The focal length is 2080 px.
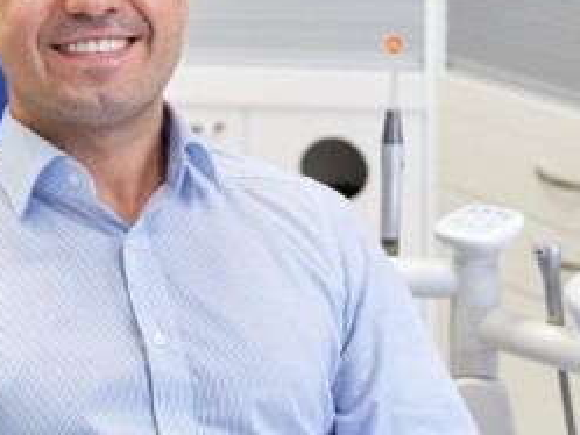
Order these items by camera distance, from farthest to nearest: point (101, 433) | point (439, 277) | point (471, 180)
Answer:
point (471, 180), point (439, 277), point (101, 433)

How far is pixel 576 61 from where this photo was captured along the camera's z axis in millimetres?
3057

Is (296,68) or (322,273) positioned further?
(296,68)

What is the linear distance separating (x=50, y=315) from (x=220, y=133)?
178 cm

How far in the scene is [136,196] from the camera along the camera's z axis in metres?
1.74

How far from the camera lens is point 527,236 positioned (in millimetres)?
3196

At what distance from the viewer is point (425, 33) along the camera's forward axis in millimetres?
3276

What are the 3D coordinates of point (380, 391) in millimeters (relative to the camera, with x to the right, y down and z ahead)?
(76, 146, 1754)

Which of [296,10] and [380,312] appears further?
[296,10]

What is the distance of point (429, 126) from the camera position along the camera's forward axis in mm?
3316

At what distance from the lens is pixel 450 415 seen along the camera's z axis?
5.84 ft

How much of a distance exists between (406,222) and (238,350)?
1.70 metres

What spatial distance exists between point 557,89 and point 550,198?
0.54 feet

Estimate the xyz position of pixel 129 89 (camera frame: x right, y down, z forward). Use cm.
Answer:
(-13, -10, 167)

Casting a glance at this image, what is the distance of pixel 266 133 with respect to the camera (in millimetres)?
3392

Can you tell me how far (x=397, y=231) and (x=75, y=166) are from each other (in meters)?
0.47

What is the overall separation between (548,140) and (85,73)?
1.55 m

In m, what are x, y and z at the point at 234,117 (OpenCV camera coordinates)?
(-0.09, -0.16, 3.39)

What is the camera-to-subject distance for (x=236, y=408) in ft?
5.55

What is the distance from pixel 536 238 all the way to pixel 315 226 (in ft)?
4.70

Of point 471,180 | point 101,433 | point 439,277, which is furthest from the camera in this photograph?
point 471,180

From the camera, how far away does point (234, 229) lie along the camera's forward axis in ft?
5.75
